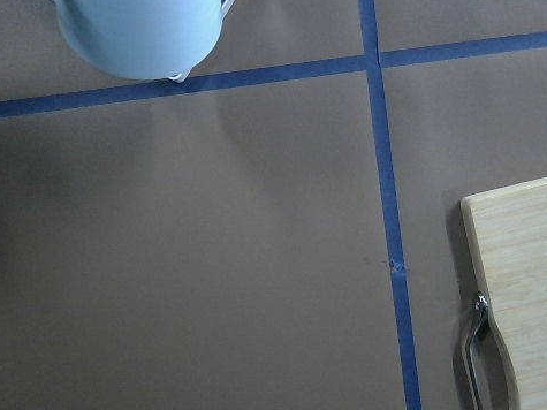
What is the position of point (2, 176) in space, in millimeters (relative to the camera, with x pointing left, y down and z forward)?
(169, -18, 345)

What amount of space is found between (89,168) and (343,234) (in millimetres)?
166

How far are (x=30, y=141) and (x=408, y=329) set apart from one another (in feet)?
0.88

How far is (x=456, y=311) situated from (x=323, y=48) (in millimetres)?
189

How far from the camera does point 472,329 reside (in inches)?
13.49

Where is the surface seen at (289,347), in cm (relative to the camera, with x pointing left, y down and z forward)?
(-1.1, 9.2, 34.9)

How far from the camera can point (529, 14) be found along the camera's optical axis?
32.7cm

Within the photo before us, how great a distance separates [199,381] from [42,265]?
0.409 ft

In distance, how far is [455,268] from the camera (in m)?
0.34

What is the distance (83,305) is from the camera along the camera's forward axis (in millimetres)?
350

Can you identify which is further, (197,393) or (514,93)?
(197,393)

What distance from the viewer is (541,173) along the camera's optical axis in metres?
0.33

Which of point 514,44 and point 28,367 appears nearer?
point 514,44

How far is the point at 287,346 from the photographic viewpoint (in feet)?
1.14

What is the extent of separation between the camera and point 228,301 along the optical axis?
0.35m

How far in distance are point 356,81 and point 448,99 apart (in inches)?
2.35

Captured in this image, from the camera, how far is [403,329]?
346mm

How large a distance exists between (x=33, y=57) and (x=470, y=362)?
0.34 meters

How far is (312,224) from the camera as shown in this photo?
342mm

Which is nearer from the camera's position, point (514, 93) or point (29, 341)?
point (514, 93)

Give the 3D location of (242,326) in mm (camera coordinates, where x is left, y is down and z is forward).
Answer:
(20, 78, 348)
